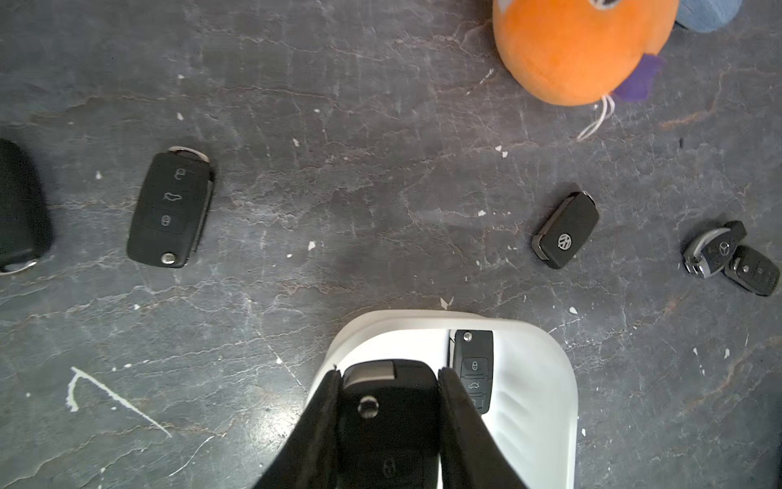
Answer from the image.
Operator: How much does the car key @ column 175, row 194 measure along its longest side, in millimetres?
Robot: 70 millimetres
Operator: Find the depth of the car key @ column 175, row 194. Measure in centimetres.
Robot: 16.3 centimetres
